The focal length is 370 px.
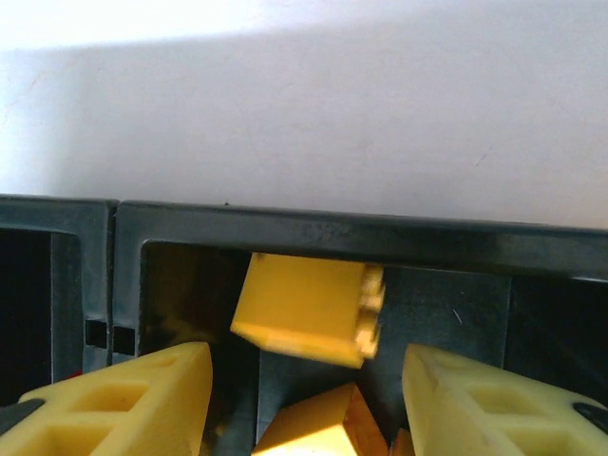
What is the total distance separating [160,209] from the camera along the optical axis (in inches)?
3.44

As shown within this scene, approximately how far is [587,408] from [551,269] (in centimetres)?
2.4

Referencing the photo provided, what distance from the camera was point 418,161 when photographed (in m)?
0.145

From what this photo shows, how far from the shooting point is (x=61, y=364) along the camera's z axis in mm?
198

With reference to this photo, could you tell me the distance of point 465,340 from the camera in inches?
5.56

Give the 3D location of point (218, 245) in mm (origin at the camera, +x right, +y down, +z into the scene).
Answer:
(-19, 4, 84)

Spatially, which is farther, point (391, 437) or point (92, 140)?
point (92, 140)

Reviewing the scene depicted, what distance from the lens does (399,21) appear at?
144mm

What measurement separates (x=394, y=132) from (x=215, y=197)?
8.3 cm

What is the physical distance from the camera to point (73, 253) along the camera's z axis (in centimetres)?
19.2

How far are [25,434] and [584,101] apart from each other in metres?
0.175

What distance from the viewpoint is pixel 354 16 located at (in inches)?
5.84

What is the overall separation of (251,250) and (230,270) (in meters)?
0.049

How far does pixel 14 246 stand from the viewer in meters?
0.177

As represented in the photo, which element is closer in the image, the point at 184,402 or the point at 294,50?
the point at 184,402

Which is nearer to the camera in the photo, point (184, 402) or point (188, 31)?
point (184, 402)

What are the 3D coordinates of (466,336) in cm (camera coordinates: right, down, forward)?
(6.3, 4.1, 14.1)

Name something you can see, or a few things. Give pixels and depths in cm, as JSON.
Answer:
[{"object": "tilted yellow lego", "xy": [309, 308], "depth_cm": 10.7}]
